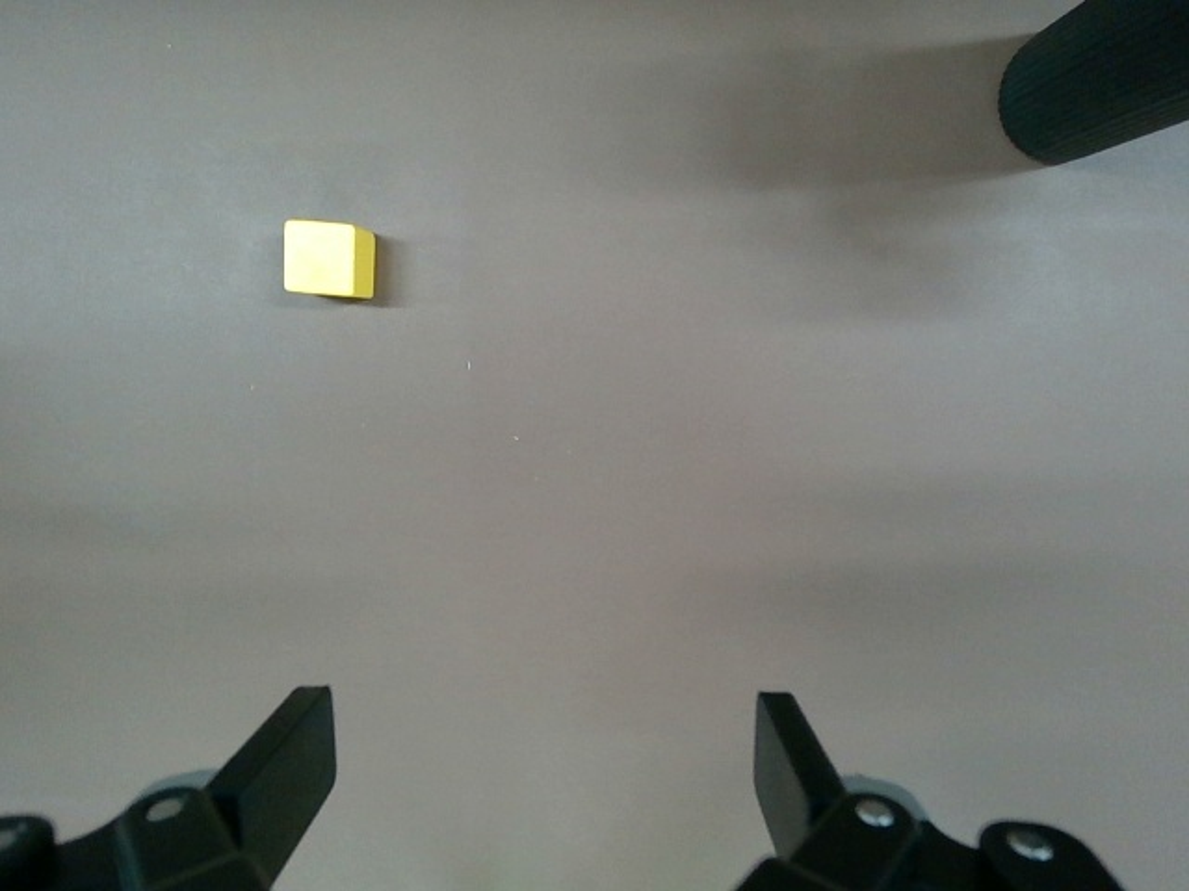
Edge to edge, how wide is the yellow block located at x=327, y=255 (cm)?

6.1 cm

Order the yellow block located at x=327, y=255 and the black ribbed cylinder located at x=1100, y=82 by distance to the camera: which is closest?

the black ribbed cylinder

